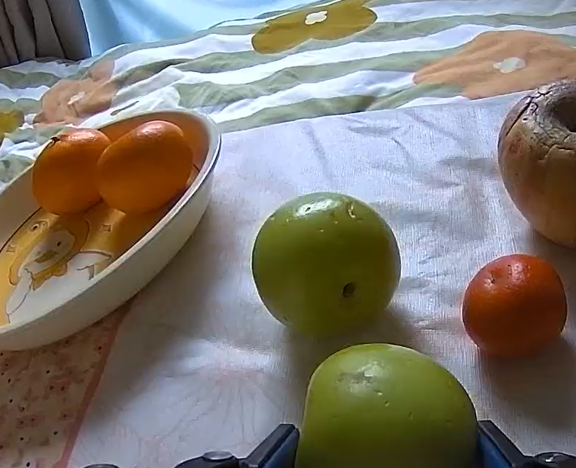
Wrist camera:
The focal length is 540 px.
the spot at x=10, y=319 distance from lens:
28 cm
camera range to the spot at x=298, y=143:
33 cm
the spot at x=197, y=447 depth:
18 cm
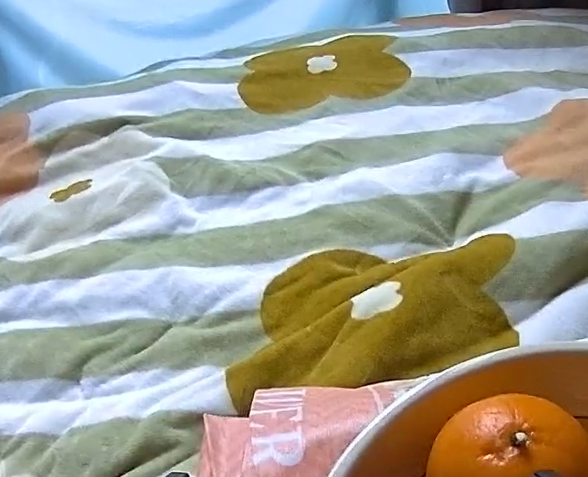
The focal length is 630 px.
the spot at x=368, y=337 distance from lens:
52 cm
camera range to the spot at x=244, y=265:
66 cm
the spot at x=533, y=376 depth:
22 cm
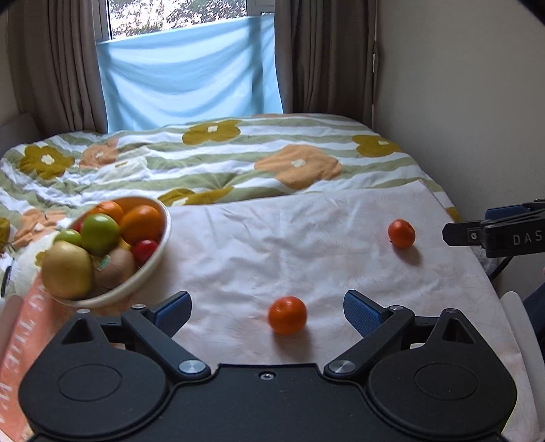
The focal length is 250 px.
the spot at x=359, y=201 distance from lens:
37 cm
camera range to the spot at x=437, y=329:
7 cm
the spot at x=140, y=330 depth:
8 cm
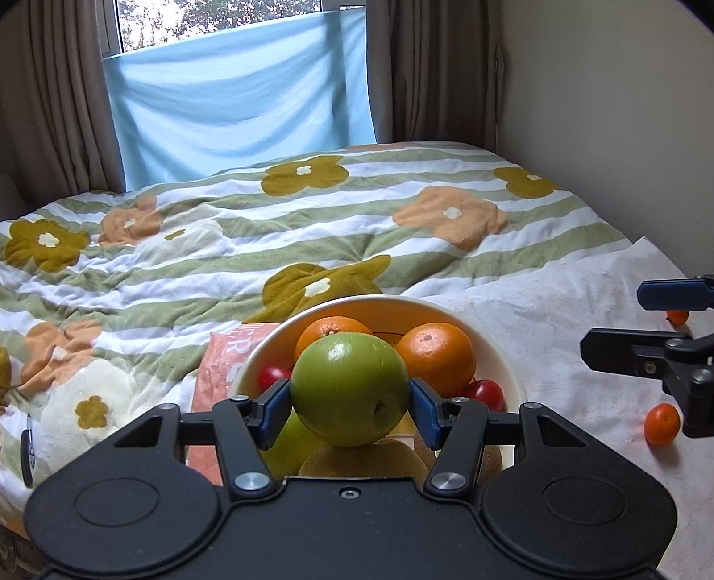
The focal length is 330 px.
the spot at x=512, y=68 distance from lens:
97 cm
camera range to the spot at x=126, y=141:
106 cm
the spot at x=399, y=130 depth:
130 cm
